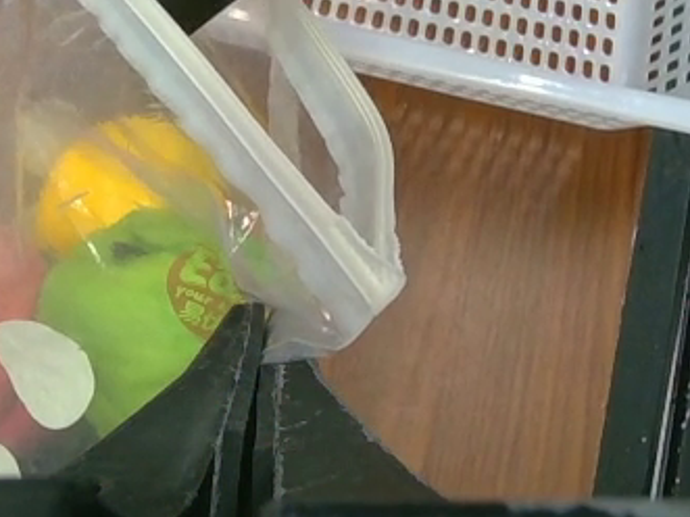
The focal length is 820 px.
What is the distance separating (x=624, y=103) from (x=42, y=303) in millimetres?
232

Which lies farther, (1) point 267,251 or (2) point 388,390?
(2) point 388,390

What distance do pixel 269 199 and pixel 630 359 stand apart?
1.053ft

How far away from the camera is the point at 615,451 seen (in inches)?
15.72

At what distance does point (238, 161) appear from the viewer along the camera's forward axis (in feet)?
0.441

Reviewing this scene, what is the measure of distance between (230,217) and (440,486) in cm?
27.1

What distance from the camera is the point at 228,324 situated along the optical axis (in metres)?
0.136

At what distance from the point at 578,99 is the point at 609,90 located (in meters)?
0.014

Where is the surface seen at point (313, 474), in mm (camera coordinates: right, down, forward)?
(-3, 21, 80)

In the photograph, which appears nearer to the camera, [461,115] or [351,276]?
[351,276]

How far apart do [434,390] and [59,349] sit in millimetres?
243

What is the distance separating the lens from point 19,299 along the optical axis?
18.3 centimetres

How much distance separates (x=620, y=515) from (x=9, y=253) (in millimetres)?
176

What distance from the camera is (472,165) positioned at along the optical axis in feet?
1.363

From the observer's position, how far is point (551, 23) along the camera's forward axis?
427 mm

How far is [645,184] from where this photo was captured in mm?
429

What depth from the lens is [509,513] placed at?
0.035 m

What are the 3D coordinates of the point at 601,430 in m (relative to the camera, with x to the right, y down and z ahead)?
(0.121, 0.081, 0.398)

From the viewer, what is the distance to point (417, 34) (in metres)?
0.417

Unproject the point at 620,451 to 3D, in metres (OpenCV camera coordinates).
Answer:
(0.131, 0.091, 0.399)

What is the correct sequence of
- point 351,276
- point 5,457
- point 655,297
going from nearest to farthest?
point 351,276
point 5,457
point 655,297

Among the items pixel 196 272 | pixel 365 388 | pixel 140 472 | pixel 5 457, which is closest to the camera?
pixel 140 472

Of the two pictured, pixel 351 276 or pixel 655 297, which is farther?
pixel 655 297
